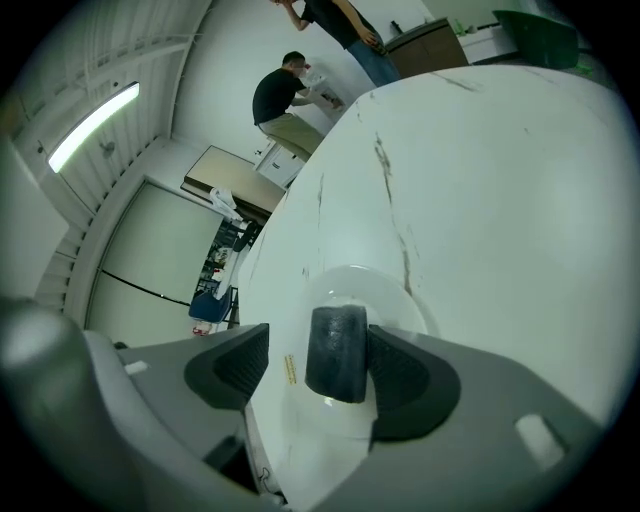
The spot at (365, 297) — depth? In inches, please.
5.1 inches
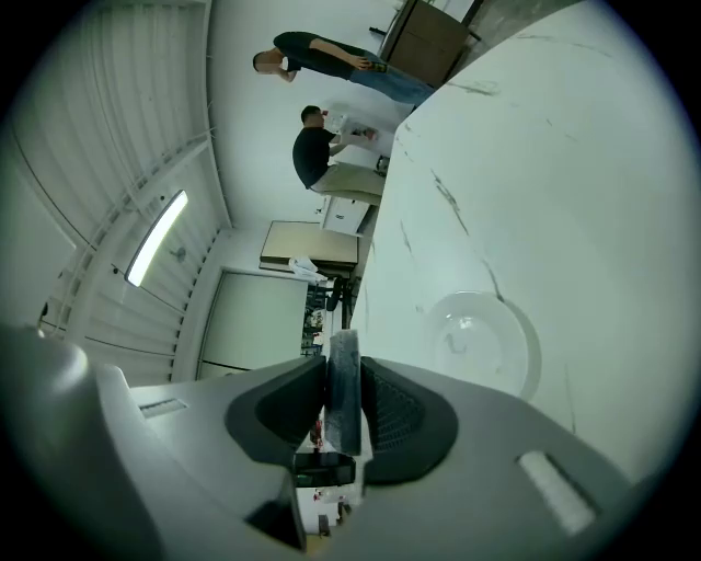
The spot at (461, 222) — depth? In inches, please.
8.2 inches
